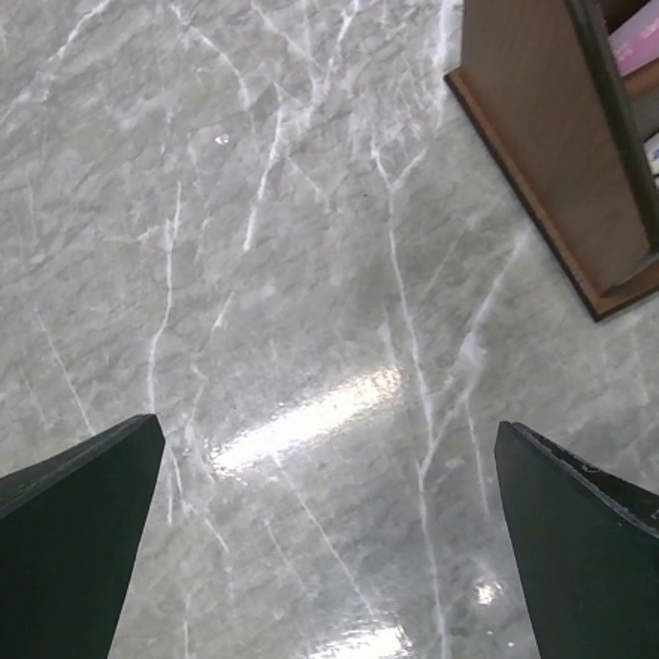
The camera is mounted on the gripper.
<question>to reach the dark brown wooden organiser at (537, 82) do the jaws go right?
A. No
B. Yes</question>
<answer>B</answer>
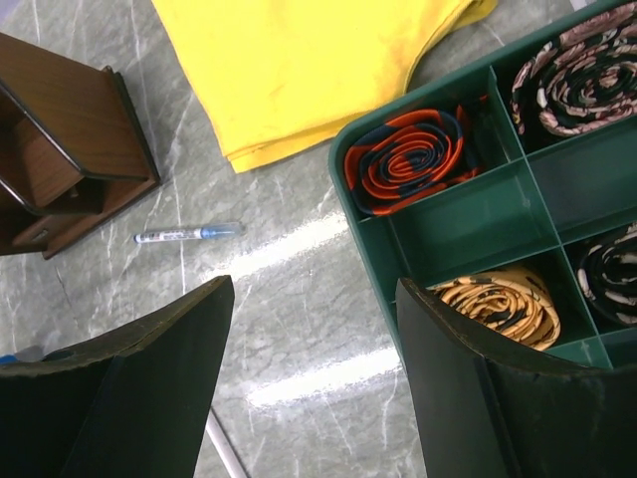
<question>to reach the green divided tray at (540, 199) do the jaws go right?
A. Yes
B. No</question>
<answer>A</answer>
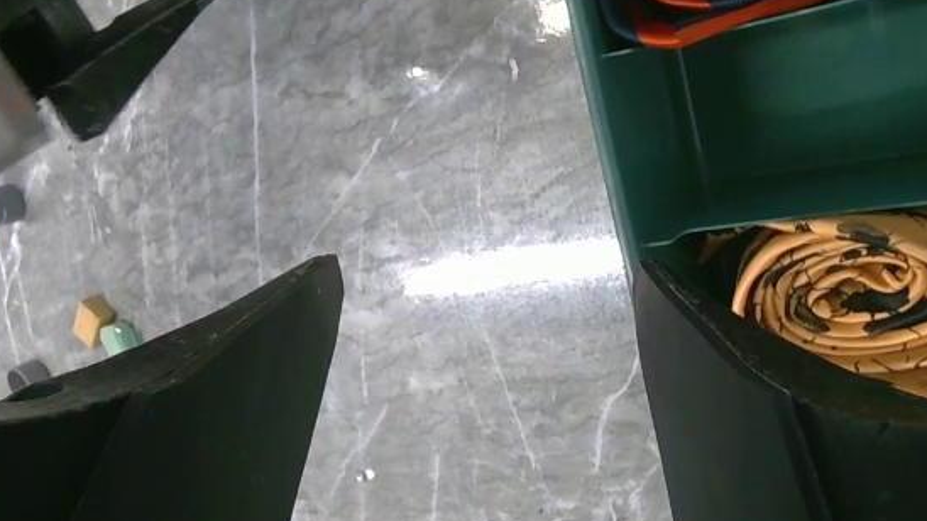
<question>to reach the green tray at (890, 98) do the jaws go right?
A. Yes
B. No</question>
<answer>A</answer>
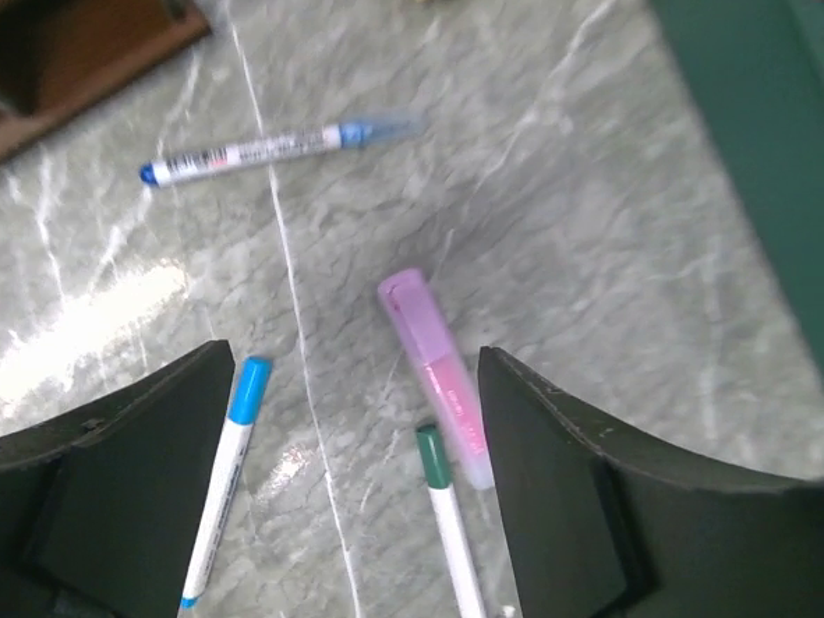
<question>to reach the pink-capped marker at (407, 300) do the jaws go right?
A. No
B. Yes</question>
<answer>B</answer>
